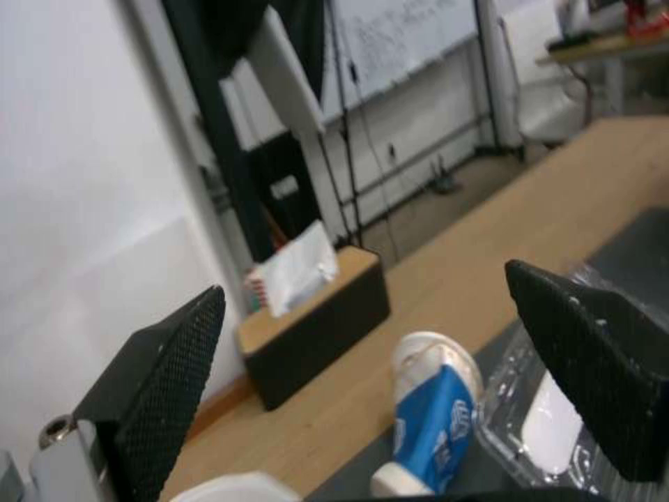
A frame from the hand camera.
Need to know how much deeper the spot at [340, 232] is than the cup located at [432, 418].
244.5 centimetres
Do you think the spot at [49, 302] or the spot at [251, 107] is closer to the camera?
the spot at [49, 302]
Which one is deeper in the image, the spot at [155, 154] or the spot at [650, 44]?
the spot at [650, 44]
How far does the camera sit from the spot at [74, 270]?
44.4 centimetres
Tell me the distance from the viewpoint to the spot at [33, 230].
42.1 centimetres
